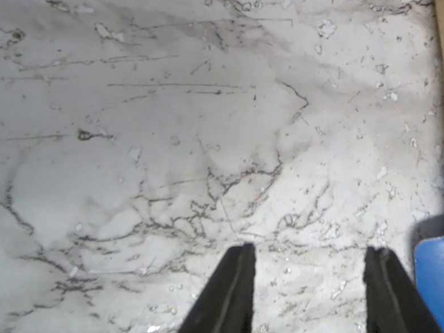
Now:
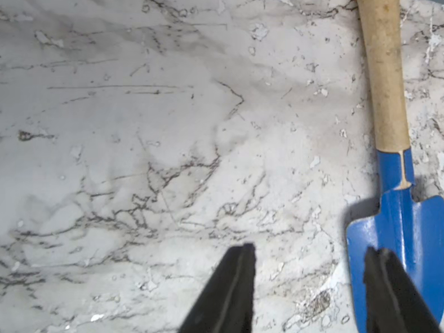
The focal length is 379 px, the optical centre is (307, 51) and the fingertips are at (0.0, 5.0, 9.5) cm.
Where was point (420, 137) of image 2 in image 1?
out of view
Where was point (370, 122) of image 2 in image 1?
out of view
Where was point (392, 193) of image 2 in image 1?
out of view
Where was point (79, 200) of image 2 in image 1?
[137, 205]
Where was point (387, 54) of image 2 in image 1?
out of view
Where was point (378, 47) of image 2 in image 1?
out of view
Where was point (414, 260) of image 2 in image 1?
out of view
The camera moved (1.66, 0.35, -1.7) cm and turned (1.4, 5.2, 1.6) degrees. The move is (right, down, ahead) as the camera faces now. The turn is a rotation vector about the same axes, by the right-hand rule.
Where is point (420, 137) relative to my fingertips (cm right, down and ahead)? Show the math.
In image 1: out of view, so can't triangulate
Estimated depth: about 22.7 cm
Right of the camera: about 6.7 cm
Down from the camera: about 4.8 cm
From the fingertips = (right, down, depth) - fingertips = (6.7, 4.8, 22.7) - (0.0, 5.0, 9.5) = (6.7, -0.2, 13.2) cm
Between the fingers? no
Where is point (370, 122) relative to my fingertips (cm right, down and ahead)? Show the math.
In image 1: out of view, so can't triangulate
Estimated depth: about 21.3 cm
Right of the camera: about 3.5 cm
Down from the camera: about 3.8 cm
From the fingertips = (right, down, depth) - fingertips = (3.5, 3.8, 21.3) - (0.0, 5.0, 9.5) = (3.5, -1.2, 11.8) cm
Between the fingers? no
